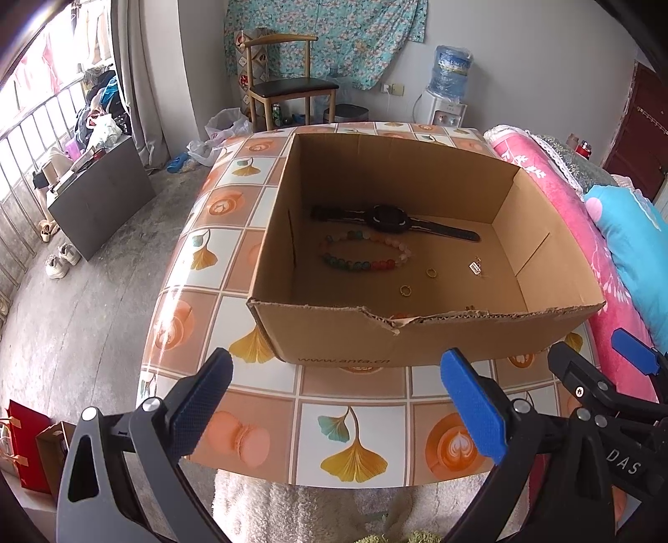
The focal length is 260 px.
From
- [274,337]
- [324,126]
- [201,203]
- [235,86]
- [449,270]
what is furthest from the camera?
[235,86]

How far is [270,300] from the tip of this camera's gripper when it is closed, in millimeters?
60

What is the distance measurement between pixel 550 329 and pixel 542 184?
46.9cm

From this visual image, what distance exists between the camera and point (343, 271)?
0.907ft

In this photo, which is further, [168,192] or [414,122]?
[414,122]

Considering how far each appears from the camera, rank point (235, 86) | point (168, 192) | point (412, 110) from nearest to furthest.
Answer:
1. point (168, 192)
2. point (235, 86)
3. point (412, 110)

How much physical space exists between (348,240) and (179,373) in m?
0.236

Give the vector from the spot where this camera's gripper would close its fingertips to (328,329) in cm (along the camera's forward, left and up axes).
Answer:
(1.3, 0.3, 0.8)

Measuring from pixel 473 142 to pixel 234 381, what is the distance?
27.33 inches

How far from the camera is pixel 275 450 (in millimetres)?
174

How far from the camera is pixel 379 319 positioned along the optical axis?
0.432ft

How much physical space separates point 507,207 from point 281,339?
13.36 inches

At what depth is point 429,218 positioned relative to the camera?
33.3cm

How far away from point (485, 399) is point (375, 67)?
1912 mm

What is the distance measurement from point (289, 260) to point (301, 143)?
13.9cm

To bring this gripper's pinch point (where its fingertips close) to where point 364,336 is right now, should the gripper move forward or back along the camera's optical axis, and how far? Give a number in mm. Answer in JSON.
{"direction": "forward", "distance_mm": 21}

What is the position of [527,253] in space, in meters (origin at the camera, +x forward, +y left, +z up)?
(0.257, -0.245, 0.036)

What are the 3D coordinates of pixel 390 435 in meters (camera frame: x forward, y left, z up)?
(0.184, -0.047, -0.129)

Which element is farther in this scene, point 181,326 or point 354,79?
point 354,79

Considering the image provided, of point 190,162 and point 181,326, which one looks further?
point 190,162

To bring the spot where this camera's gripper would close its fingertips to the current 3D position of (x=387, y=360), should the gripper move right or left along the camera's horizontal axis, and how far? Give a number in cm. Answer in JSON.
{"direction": "right", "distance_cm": 4.3}

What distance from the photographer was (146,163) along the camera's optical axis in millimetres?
1191

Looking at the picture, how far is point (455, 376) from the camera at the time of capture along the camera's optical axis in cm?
9.3

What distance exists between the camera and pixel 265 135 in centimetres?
49.4

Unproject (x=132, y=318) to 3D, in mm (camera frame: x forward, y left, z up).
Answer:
(717, 731, -133)

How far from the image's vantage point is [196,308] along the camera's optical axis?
0.244 metres

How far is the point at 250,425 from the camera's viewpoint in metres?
0.184
